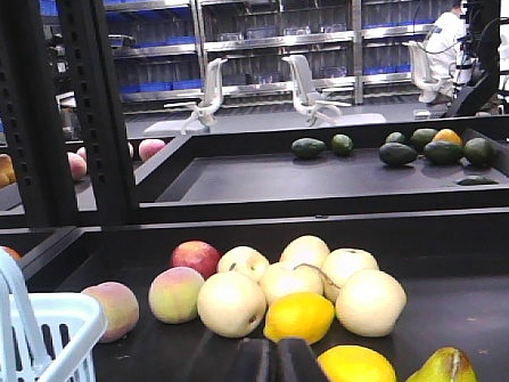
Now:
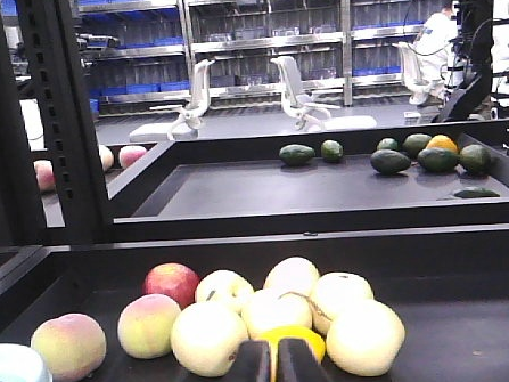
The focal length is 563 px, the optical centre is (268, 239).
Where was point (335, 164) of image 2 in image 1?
[345, 157]
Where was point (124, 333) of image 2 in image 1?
[155, 300]
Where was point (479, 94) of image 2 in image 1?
[487, 91]
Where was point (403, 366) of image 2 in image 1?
[404, 329]
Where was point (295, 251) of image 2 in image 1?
[308, 230]
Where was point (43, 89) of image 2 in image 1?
[80, 82]
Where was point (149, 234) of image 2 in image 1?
[172, 217]
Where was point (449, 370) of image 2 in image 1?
[445, 332]
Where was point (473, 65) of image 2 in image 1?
[480, 63]
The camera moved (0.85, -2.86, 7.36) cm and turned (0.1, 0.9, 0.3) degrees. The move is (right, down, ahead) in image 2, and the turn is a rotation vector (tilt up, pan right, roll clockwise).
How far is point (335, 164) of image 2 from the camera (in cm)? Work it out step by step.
In image 1: (345, 157)
Lens distortion: small
With the camera's turn undone = (345, 157) rotated by (-0.1, -0.9, -0.3) degrees = (336, 158)
Disparity in y = 158 − 164 = -6 px, too small to triangulate
Depth by eye ≈ 148.9 cm
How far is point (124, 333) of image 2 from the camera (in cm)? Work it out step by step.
In image 1: (155, 300)
Lens distortion: small
With the camera's turn undone = (155, 300) rotated by (-0.1, -0.9, -0.3) degrees = (146, 302)
Disparity in y = 302 − 333 = -31 px
Pixels from centre = 302 − 239 = 63 px
Depth = (focal length × move down − pixels from centre × move ahead) / disparity = (563 × (-2.86) − 63 × 7.36) / (-31) = (-1610.18 − 463.68) / (-31) = -2073.86 / (-31) = 66.9 cm
